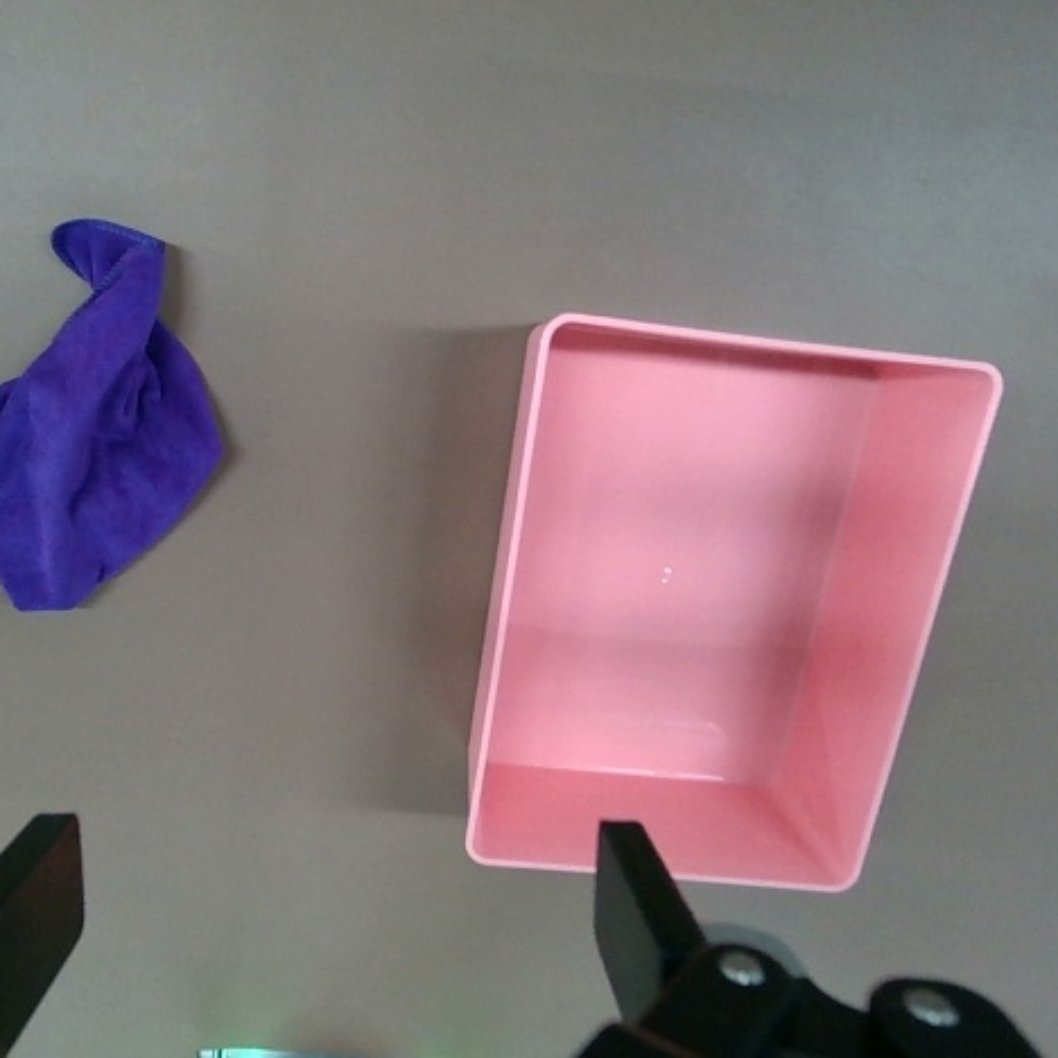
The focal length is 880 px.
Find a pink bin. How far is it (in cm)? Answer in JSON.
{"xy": [733, 509], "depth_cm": 56.3}
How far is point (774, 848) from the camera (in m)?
0.556
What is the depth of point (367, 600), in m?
0.578
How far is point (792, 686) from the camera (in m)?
0.598
